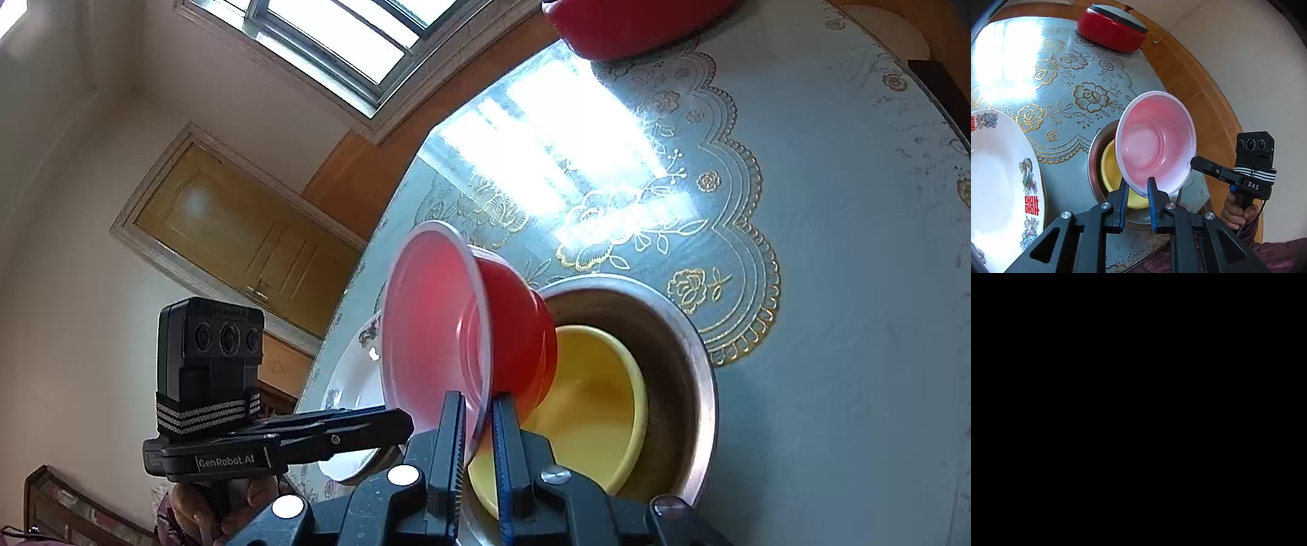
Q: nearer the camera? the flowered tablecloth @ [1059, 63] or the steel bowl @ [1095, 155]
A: the steel bowl
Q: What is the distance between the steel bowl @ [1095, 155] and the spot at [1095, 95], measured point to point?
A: 17.9 centimetres
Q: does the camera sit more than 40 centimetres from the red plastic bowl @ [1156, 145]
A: nope
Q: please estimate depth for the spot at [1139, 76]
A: 43.1 centimetres
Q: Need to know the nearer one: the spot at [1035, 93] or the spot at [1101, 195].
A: the spot at [1101, 195]
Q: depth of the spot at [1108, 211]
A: 7.1 centimetres
